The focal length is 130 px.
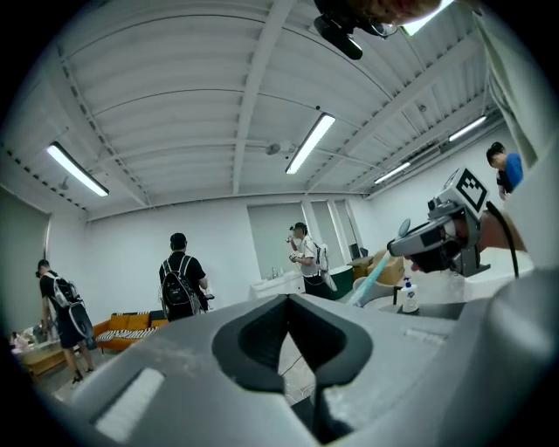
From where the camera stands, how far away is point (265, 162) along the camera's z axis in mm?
2186

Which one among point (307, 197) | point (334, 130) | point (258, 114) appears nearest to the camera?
point (258, 114)

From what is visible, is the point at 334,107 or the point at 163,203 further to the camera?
the point at 163,203

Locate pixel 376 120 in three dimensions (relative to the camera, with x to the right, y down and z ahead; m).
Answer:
(1.456, -1.596, 1.433)

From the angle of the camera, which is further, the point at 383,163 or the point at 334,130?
the point at 383,163

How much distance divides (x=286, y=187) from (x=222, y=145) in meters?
1.790

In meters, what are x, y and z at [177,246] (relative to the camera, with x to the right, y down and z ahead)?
(-1.086, 0.226, 1.163)

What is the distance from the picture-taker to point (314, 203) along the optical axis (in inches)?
144.10

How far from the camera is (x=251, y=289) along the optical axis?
7.960 feet

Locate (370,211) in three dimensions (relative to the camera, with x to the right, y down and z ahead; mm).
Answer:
(3322, -499, 4356)

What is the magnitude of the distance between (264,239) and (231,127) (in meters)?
2.159

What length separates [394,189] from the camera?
358.1 centimetres

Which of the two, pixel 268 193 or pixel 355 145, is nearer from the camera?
pixel 355 145

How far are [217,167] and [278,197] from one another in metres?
1.610

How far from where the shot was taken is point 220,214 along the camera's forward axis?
102.74 inches

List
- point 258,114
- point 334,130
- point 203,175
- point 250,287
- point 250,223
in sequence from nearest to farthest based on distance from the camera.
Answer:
point 258,114 → point 334,130 → point 203,175 → point 250,287 → point 250,223

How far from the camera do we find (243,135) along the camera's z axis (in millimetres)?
1375

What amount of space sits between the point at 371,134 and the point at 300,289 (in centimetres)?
297.5

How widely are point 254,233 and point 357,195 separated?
386.2 cm

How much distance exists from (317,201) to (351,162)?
1.416 metres

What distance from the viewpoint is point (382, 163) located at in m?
2.779

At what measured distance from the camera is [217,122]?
1218 millimetres

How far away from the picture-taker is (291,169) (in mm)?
2068
